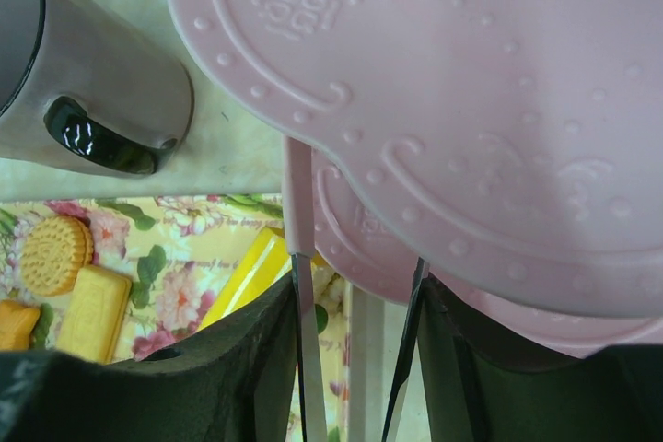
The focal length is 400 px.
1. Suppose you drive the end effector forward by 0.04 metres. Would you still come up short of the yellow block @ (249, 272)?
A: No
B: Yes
A
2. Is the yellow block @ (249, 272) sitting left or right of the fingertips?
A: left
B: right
A
